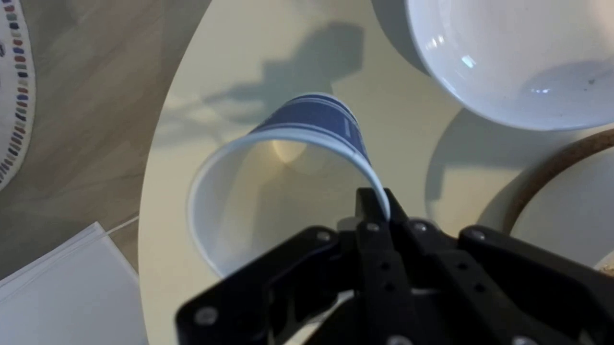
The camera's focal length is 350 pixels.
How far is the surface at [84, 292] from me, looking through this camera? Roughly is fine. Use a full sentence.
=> In this image, the depth of the surface at [84, 292] is roughly 119 cm.
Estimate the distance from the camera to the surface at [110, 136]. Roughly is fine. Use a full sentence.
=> Measured from the camera, the surface at [110, 136] is 121 cm away.
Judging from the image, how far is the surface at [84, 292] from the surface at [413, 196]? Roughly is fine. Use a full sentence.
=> The distance from the surface at [84, 292] to the surface at [413, 196] is 128 cm.
